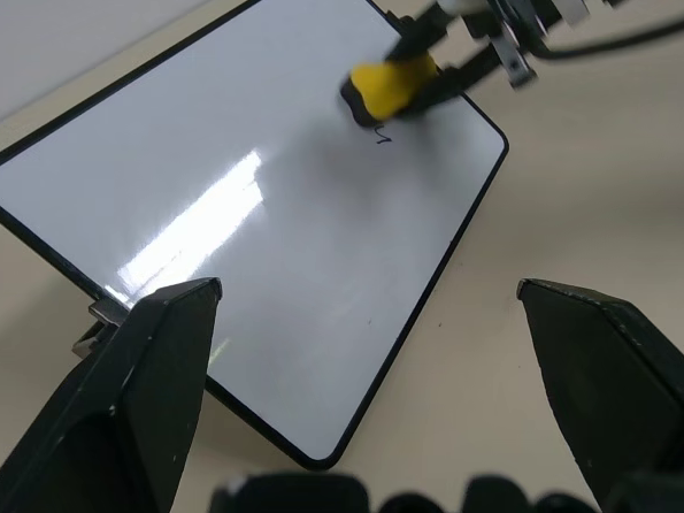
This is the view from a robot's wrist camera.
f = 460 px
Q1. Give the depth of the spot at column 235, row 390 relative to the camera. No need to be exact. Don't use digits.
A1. nineteen centimetres

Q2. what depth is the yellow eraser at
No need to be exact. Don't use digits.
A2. twenty-eight centimetres

